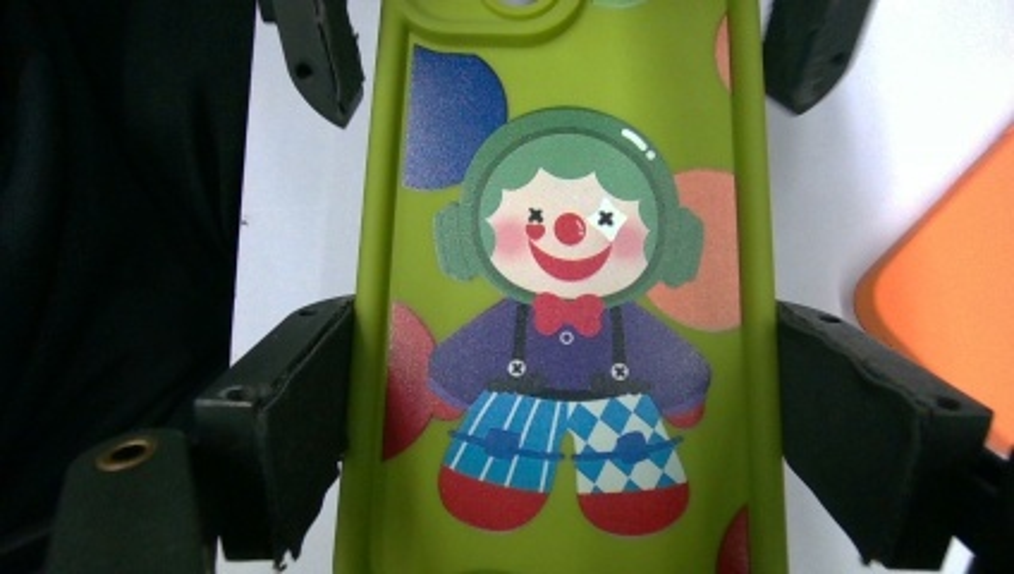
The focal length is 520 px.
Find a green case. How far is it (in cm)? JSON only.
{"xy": [565, 424], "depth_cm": 7.9}
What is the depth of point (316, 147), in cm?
18.7
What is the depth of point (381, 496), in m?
0.078
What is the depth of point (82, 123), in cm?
21.8
